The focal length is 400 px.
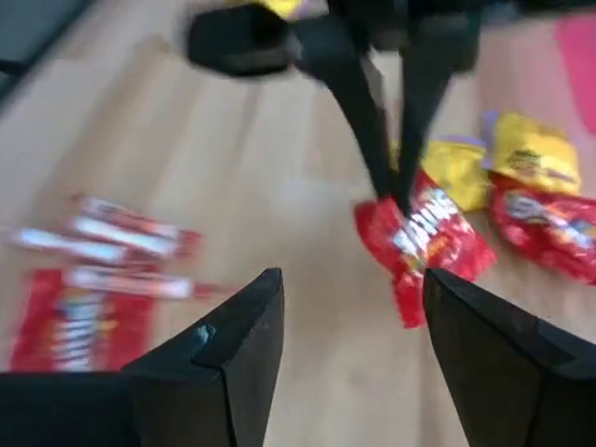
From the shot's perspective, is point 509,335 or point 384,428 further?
point 384,428

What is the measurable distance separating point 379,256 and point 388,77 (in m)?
0.217

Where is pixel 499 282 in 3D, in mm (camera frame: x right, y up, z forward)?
(123, -36, 237)

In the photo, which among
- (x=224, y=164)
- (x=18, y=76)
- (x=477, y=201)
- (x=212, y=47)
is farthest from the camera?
(x=18, y=76)

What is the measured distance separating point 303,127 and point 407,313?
0.181 meters

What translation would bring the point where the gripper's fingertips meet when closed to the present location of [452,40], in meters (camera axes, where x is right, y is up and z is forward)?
(0.044, 0.092, 0.048)

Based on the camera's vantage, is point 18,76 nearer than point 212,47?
No

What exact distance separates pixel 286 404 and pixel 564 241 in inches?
7.30

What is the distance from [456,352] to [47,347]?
0.208 metres

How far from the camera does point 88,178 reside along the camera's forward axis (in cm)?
28.3

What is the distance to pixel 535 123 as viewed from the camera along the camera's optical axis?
291 mm

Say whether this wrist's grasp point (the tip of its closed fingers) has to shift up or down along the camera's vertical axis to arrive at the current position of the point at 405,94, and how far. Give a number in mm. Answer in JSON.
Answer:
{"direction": "up", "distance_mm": 73}

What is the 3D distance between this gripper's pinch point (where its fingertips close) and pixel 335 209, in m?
0.162

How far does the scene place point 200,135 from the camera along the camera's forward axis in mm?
305

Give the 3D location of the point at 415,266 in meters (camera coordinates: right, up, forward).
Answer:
(0.053, -0.019, 0.178)

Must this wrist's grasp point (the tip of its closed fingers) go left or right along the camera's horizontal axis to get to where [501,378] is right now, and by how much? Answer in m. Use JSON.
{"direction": "right", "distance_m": 0.019}

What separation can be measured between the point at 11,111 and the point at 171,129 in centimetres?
12.5

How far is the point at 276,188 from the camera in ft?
0.912

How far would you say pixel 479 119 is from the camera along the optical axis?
12.45 inches

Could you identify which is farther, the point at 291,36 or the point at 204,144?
the point at 204,144

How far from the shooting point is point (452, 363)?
93 mm

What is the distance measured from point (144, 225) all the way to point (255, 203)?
69 millimetres

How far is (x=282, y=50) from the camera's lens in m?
0.192

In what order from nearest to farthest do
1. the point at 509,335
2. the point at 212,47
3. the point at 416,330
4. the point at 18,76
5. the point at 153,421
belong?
the point at 153,421 → the point at 509,335 → the point at 212,47 → the point at 416,330 → the point at 18,76

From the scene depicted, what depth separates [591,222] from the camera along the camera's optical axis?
9.49 inches

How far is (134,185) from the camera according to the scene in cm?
27.9

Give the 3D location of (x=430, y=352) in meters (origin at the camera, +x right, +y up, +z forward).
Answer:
(0.072, -0.070, 0.215)
